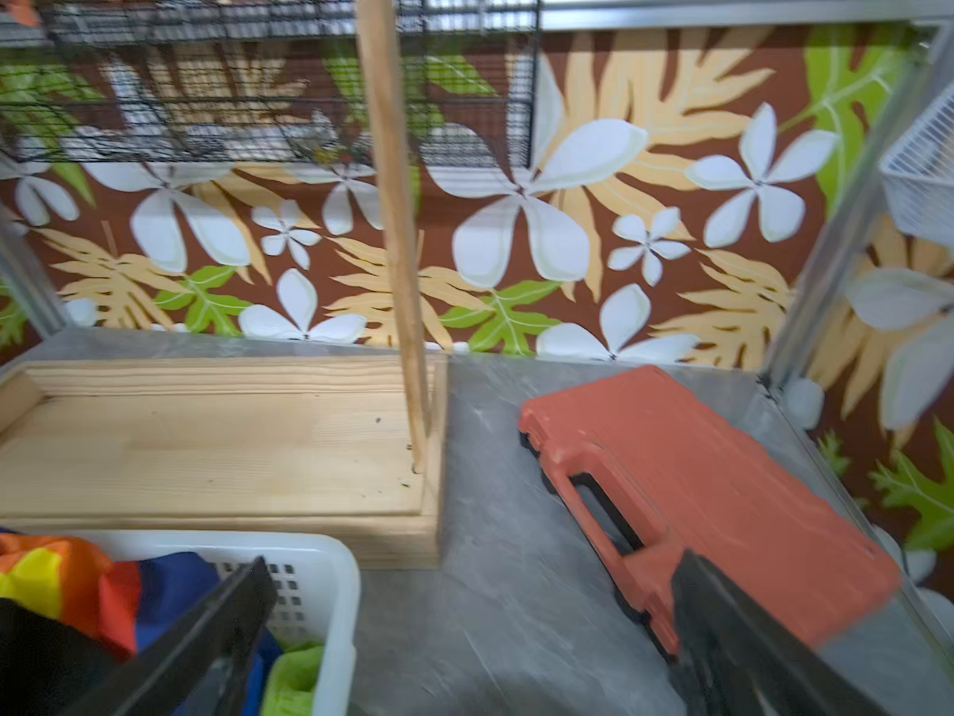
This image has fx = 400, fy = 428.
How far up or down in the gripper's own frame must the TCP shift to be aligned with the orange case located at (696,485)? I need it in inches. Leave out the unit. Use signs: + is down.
6.4
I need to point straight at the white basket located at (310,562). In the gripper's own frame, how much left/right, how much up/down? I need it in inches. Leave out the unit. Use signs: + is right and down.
-4.1, 5.6
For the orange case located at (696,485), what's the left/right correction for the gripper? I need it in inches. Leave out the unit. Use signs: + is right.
7.8
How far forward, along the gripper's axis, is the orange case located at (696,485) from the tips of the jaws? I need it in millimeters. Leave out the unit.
206
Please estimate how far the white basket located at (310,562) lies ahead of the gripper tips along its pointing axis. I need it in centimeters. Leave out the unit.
11.6
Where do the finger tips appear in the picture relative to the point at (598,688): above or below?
above
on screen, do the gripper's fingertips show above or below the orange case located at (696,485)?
below
